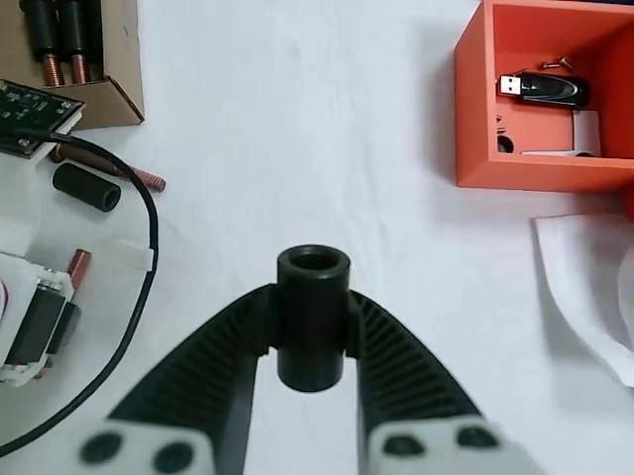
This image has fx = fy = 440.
Depth-wise, the USB stick located at (545, 88) or the box located at (109, 95): which comes first?

That's the box.

Depth-wise, the loose sleeve located at (86, 187) or the upright black sleeve located at (312, 283): which comes first?

That's the upright black sleeve.

What gripper opening do I need for the upright black sleeve located at (312, 283)?

About 2.1 cm, judging by the image.

What is the distance between the camera and the orange bin located at (475, 118)?

Looks like 26.5 cm.

Whats the length of the upright black sleeve located at (312, 283)

4.6 cm, roughly.

